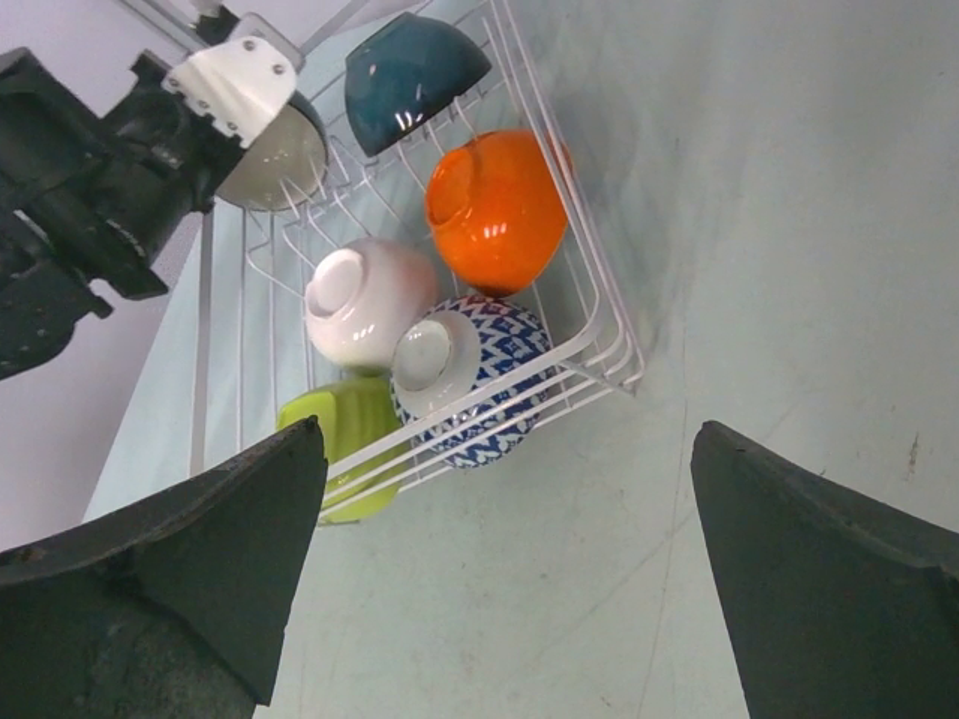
Prompt: distance from camera to the rack at (577,286)? No need to be exact. Write numbers in words.
Response: Four hundred forty-three millimetres.

Prompt: Lateral offset, tool tip to the rack at (577,286)? No need to be exact. Write numbers in words.
Response: Forty-six millimetres to the right.

